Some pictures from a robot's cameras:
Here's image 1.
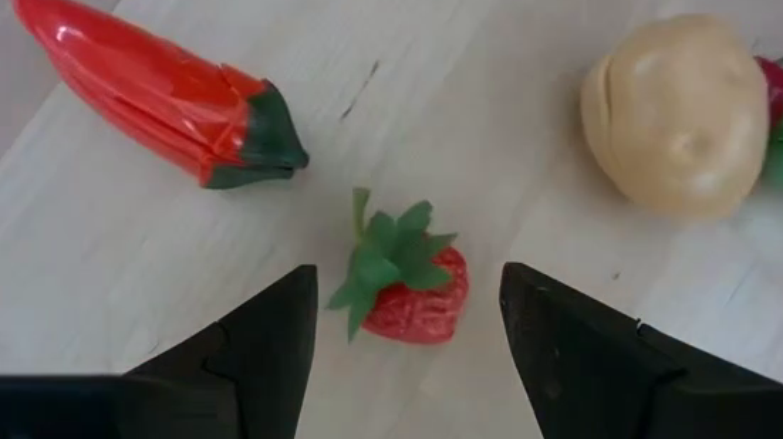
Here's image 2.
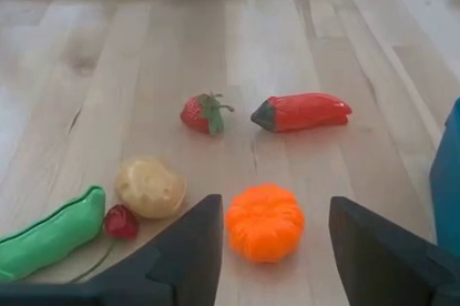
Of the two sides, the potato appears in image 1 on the right.
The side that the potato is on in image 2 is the left.
